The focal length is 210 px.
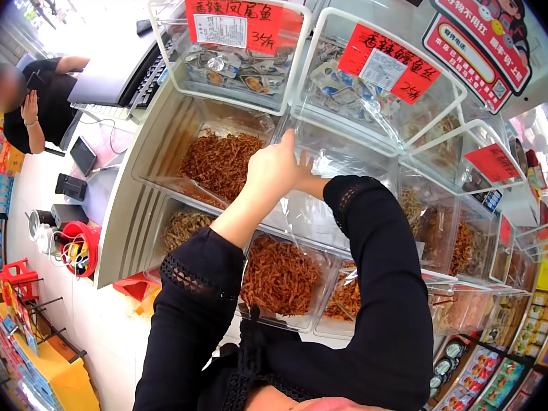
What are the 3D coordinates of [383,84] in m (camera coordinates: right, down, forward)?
(0.194, -0.211, 0.292)

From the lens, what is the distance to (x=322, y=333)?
0.59 meters

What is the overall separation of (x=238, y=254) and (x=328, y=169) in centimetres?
45.7

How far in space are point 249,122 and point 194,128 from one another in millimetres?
195

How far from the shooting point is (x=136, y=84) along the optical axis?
318 mm

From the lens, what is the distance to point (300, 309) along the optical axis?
66.1cm

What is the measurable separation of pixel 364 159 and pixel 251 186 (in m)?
0.41

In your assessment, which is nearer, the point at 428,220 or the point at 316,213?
the point at 316,213

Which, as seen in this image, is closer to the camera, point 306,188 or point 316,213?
point 306,188

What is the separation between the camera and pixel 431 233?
60.3 centimetres

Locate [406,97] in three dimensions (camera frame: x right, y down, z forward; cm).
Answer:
(24.1, -19.3, 28.8)

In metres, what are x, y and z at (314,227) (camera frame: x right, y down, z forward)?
(0.107, 0.059, 0.549)

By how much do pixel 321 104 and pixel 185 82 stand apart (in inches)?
14.43

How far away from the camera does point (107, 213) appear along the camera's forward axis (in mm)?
363

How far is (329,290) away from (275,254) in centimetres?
21.9

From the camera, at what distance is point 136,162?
0.41 metres

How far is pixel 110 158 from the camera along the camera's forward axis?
0.46 metres

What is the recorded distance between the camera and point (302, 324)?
2.077 ft

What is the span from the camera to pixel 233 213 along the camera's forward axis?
26.2 centimetres

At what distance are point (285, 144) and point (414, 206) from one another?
0.61 m
